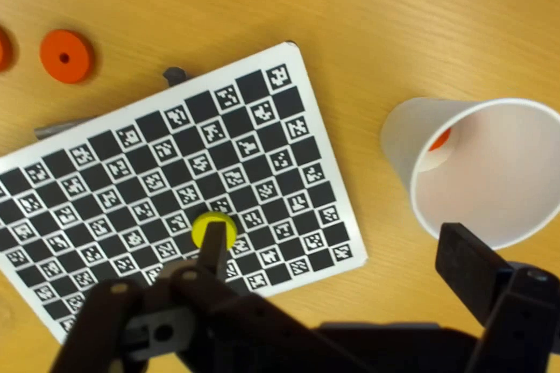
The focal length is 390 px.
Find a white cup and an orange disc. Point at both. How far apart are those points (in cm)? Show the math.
White cup: at (490, 183), depth ≈ 26.3 cm
Orange disc: at (65, 47), depth ≈ 28.1 cm
Difference in the image plane ≈ 30.8 cm
Depth difference = 28.1 − 26.3 = 1.8 cm
Distance = √(difference in the image plane² + depth difference²) = √(30.8² + 1.8²) = 30.9 cm
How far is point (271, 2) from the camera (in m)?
0.28
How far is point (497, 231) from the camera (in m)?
0.24
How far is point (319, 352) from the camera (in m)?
0.08
